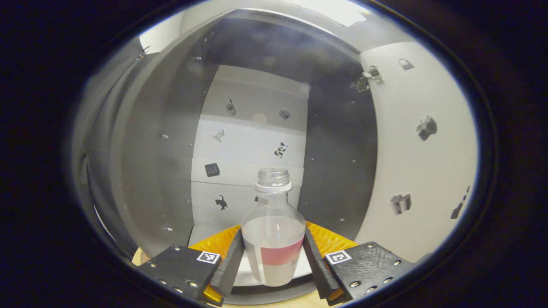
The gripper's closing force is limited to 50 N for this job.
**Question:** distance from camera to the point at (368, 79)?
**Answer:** 22.2 cm

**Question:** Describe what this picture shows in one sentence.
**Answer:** A fisheye view shows a clear plastic bottle with a pinkish-red band held between the two fingers of a gripper, with pale and dark panels behind it.

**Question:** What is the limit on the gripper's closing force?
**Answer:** The closing force is limited to 50 N.

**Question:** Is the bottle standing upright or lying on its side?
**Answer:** Standing upright

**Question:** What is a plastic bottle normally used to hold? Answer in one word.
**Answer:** Liquid

